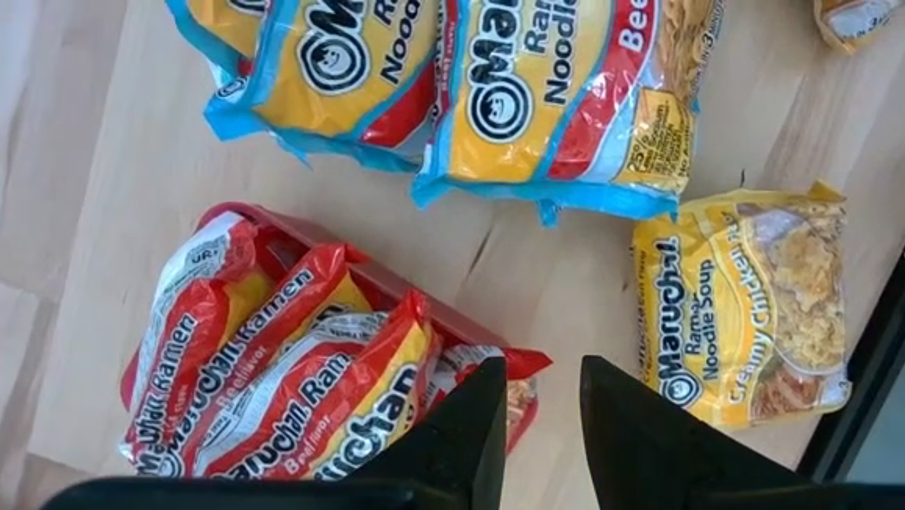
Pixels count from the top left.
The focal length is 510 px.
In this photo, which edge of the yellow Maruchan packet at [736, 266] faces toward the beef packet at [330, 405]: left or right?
left
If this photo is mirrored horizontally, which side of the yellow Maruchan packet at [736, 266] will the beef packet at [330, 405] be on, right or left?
right
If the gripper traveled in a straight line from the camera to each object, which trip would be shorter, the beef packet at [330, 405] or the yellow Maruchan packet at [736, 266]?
the beef packet
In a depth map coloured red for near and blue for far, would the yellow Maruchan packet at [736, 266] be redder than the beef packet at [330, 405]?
no
